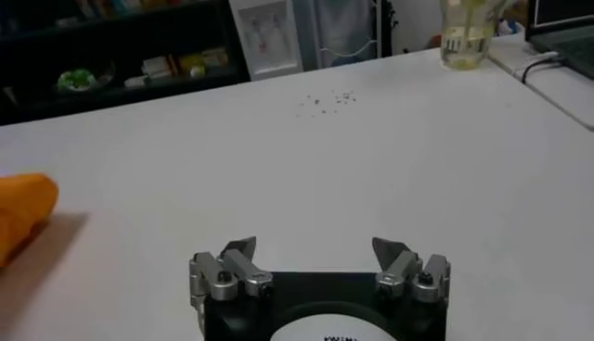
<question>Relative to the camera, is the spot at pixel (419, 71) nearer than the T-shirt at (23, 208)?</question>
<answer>nope</answer>
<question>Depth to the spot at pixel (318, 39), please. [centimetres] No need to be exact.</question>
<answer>roughly 185 cm</answer>
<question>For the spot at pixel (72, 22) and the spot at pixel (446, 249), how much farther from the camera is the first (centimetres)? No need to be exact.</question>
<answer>roughly 139 cm</answer>
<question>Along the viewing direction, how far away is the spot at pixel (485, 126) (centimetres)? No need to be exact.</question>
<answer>roughly 43 cm</answer>
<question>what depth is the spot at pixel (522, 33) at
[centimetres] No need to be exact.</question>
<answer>roughly 63 cm</answer>
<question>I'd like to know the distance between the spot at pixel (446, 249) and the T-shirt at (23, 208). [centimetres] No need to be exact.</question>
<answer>roughly 48 cm</answer>
